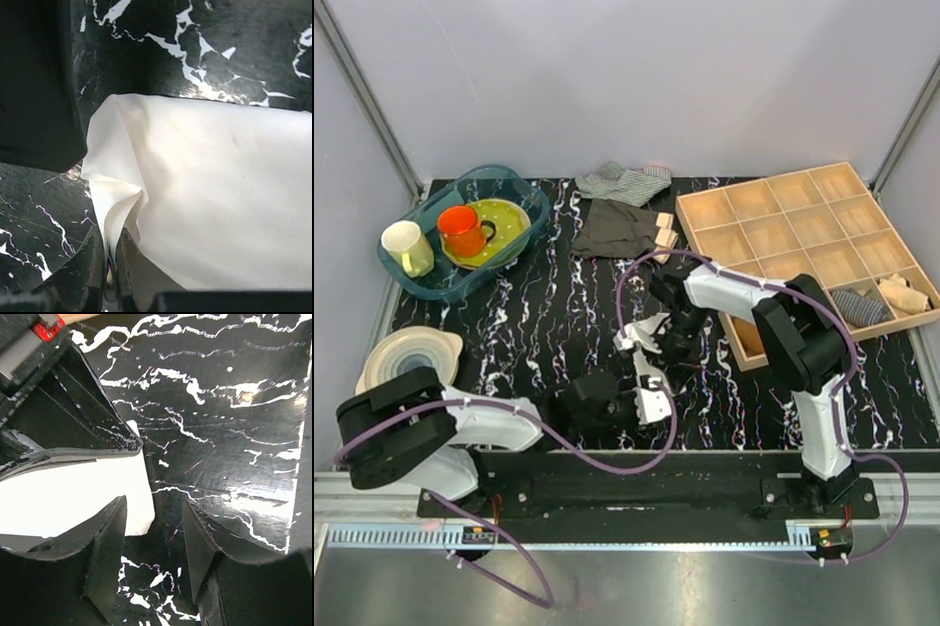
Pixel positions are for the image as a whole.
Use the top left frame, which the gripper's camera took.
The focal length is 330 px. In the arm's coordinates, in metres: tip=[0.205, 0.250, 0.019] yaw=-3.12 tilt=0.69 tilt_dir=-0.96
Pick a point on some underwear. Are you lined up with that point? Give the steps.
Underwear: pixel (247, 204)
Going straight down, the gripper lands at: (121, 223)
Error right in the image ≈ 0.055 m
Error up in the image ≈ 0.019 m
Image right, in the arm's axes = (cos(yaw), sin(yaw)) = (cos(-3.12), sin(-3.12)) = (-1.000, -0.022)
Image up, in the arm's axes = (-sin(yaw), cos(yaw)) = (0.022, -1.000)
Move = error right × image right + error up × image up = 0.055 × (-1.000, -0.022) + 0.019 × (0.022, -1.000) = (-0.055, -0.020) m
Goal = tip + move = (0.205, 0.250) + (-0.055, -0.020) = (0.150, 0.230) m
Length of the move = √((-0.055)² + (-0.020)²) = 0.059 m
Lined up (within 0.02 m)? 0.059 ≥ 0.02, so no
